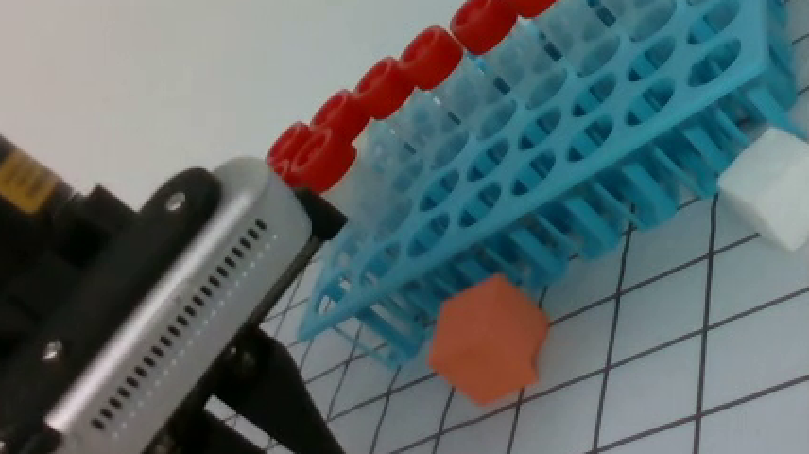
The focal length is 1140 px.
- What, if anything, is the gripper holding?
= It does not appear to be holding anything.
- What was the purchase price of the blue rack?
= The photo does not show this.
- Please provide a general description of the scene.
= A blue rack with rows of round holes stands on a white surface marked with a dark grid, and a row of red-capped tubes is placed along its far side. An orange block and a white block lie in front of the rack. Part of a black and silver gripper is visible on the left, against a plain pale background.
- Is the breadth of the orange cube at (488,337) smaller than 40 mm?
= No
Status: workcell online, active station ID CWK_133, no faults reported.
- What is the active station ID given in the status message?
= CWK_133
